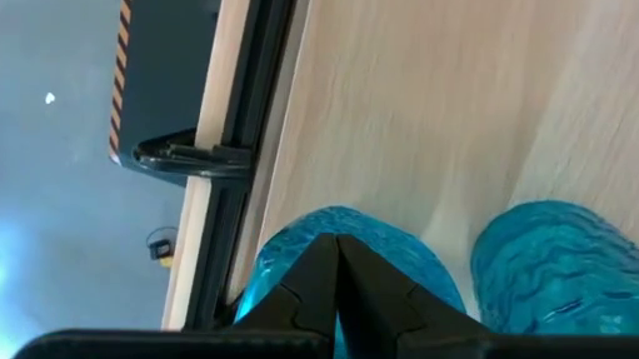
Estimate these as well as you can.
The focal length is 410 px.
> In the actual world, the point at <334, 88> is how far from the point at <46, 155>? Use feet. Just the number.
5.1
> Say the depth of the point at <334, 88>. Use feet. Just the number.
0.6
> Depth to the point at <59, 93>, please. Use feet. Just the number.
4.3
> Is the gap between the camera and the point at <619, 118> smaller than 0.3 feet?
no
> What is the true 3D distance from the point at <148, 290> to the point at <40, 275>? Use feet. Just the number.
1.6
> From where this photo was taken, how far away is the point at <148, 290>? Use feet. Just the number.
4.7
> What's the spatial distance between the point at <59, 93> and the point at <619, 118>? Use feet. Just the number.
5.0
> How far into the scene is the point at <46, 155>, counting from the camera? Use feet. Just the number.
4.5
